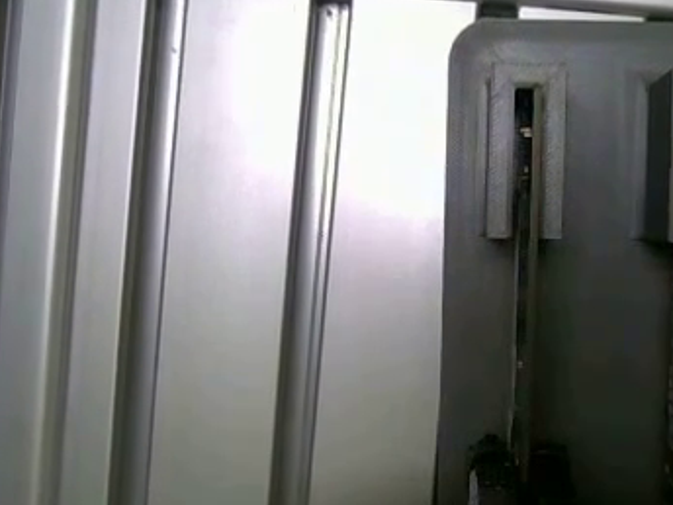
Q: What is the distance between the camera and the tabletop seen at 79,349? (in cm) Round it. Number only.
A: 20
Q: Which has the lower depth value, pixel 28,392 or the grey holder seen at 609,425?
A: grey holder seen at 609,425
Q: For pixel 22,108 and the ram seen at 523,308, whose distance to the camera is larger?
A: pixel 22,108
Q: Check the photo: how much farther is pixel 116,96 than pixel 627,249? (in cm) Round it. Number only.
A: 3
